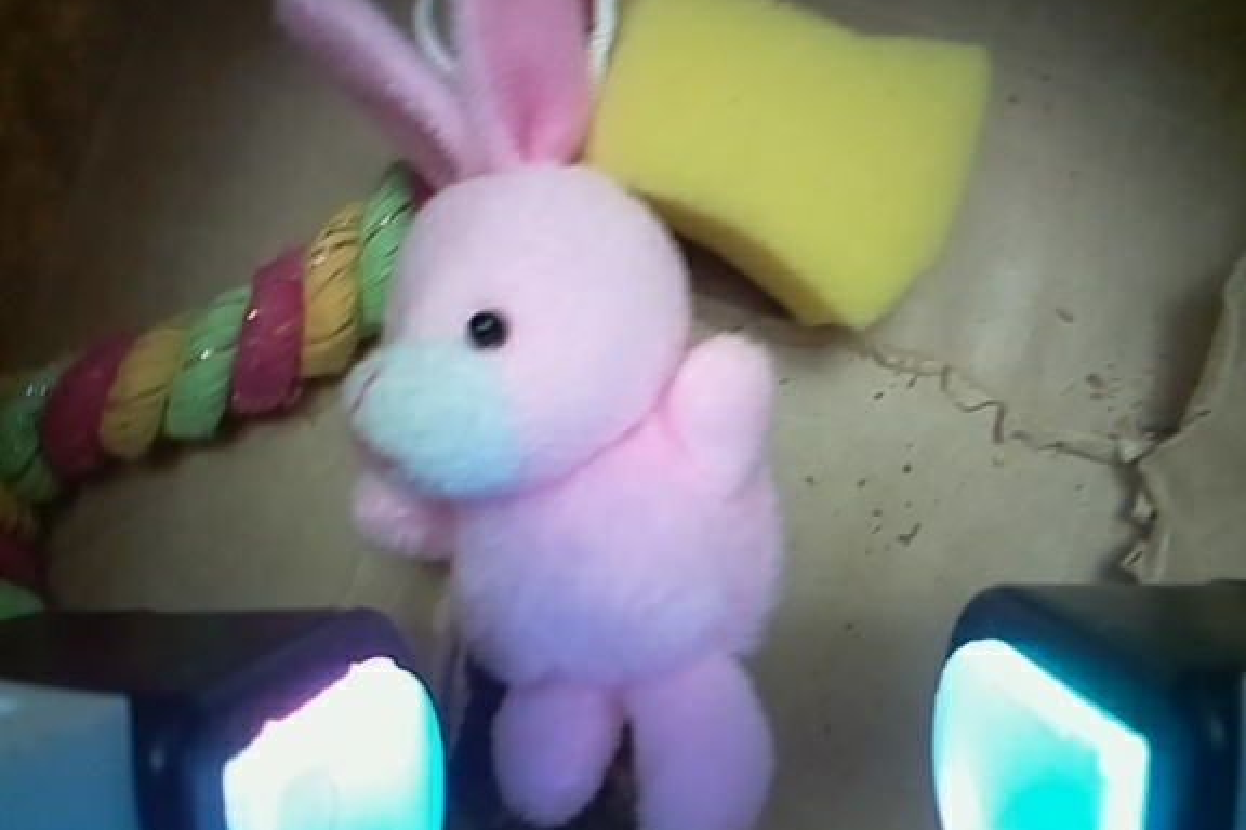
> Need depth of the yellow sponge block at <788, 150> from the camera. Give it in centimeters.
8.9 cm
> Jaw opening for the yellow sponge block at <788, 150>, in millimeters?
34 mm
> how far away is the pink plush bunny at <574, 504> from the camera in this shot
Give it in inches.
3.1 in
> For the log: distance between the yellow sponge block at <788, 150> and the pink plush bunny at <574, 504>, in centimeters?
5.1 cm
